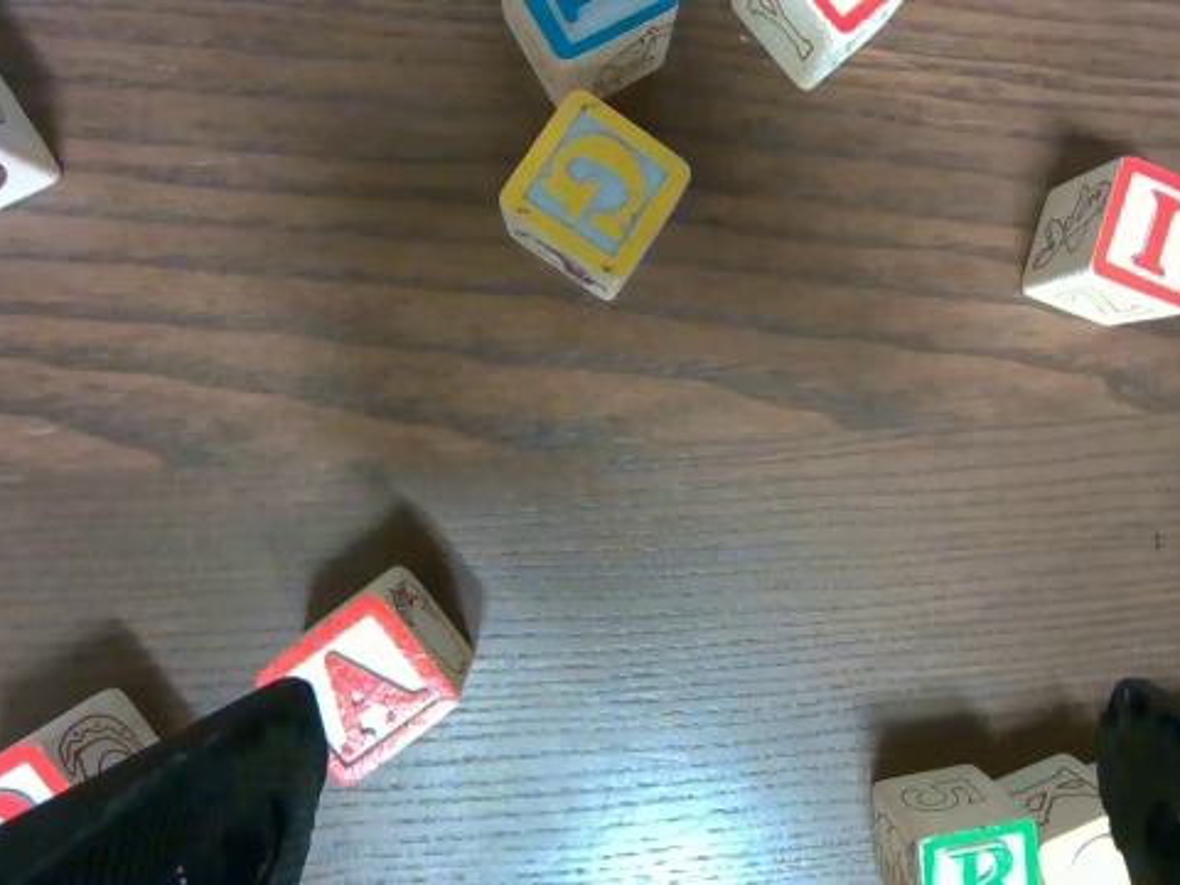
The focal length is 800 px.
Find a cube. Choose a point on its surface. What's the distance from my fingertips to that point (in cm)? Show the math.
Where the fingertips would meet: pixel (697, 726), depth ≈ 9.5 cm
Cube: pixel (367, 677), depth ≈ 16.1 cm
Forward = object depth - fingertip depth = 16.1 - 9.5 = 6.6 cm
Right of the fingertips ≈ -6.8 cm
Down from the fingertips ≈ 1.4 cm
Total distance = sqrt(forward^2 + right^2 + down^2) = sqrt(6.6^2 + (-6.8)^2 + 1.4^2) = 9.6 cm
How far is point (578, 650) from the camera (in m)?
0.20
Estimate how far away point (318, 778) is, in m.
0.10
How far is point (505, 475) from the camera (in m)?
0.20
